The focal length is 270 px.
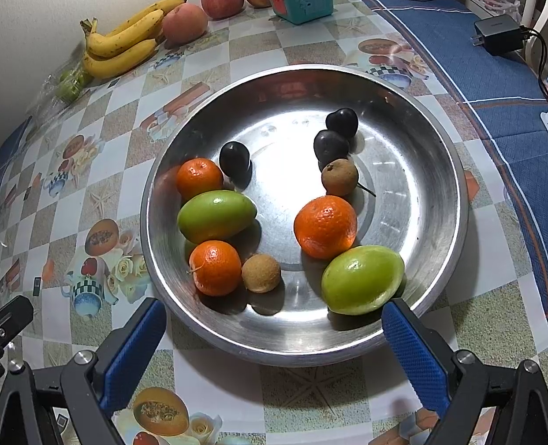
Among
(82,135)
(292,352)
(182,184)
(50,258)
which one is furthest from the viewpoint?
(82,135)

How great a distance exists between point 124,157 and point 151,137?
4.0 cm

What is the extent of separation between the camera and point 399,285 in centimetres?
15.1

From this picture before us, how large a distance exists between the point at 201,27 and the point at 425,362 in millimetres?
462

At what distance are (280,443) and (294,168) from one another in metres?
0.202

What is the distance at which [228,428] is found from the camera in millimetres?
141

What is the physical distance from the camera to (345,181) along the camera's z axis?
6.90 inches

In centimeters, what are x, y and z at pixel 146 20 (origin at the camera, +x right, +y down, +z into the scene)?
(-20.5, -32.9, 31.0)

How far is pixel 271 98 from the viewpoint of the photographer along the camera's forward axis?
0.230m

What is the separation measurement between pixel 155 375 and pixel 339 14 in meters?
0.474

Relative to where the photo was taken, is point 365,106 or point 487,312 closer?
point 487,312

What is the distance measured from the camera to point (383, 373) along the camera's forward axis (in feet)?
0.455

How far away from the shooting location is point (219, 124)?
23.0 cm

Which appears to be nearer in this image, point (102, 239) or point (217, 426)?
point (217, 426)

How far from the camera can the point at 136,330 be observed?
3.19 inches

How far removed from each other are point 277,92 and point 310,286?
17.0 cm

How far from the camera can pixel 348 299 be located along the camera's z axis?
0.450ft

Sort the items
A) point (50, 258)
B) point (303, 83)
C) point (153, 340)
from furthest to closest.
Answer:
1. point (50, 258)
2. point (303, 83)
3. point (153, 340)

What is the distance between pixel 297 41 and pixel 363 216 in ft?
0.793

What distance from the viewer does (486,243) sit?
0.503 feet

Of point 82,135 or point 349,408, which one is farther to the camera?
point 82,135

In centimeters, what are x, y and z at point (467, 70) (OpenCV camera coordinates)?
(22.4, -17.6, 21.7)

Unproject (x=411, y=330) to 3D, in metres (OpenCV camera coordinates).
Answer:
(0.049, 0.038, 0.082)
